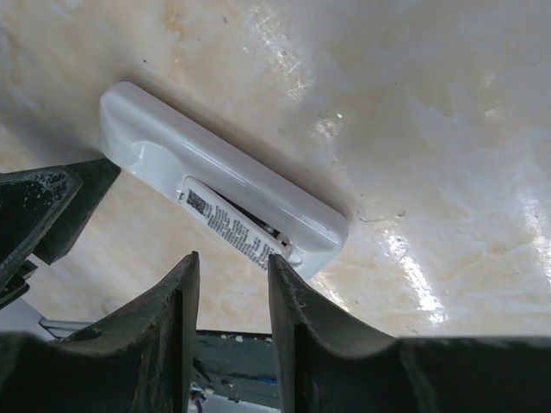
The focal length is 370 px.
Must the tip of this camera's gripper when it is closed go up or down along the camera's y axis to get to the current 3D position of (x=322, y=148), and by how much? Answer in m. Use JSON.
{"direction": "up", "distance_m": 0.046}

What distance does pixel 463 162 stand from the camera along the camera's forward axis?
13.9 cm

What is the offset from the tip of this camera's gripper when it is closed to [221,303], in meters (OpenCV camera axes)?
(-0.026, 0.054, 0.140)

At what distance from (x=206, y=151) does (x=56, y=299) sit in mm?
448

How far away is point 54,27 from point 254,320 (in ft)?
0.744

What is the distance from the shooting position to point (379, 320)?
0.221m

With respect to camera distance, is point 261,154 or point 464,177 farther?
point 261,154

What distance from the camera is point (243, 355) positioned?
1.087 ft

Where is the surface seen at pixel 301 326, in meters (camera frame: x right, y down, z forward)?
(0.005, 0.025, 0.079)

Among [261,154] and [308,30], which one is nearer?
[308,30]

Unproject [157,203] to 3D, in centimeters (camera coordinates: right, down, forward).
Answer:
(-7.6, -0.2, 23.3)

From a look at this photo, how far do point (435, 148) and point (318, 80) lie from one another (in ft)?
0.160

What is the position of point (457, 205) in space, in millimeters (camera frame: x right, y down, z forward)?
(71, 0, 151)

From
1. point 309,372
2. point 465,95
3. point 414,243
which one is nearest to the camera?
point 309,372

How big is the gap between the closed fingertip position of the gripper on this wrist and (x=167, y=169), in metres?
0.058

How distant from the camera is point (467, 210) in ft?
0.497

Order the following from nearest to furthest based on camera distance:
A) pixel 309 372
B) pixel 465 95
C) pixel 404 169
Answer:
pixel 309 372 < pixel 465 95 < pixel 404 169

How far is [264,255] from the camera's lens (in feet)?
0.557

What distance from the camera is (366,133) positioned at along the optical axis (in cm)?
14.6

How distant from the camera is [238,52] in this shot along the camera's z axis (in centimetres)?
14.3

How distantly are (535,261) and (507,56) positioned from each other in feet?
0.279

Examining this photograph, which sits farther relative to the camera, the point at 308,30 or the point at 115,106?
the point at 115,106

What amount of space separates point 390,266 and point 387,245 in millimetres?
14

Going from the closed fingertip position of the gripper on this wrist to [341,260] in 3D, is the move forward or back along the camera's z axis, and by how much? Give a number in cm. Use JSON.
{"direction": "forward", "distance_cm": 5.1}

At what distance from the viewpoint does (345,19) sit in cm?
12.2

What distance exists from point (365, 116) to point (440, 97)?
26 millimetres

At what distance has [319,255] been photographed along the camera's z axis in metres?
0.170
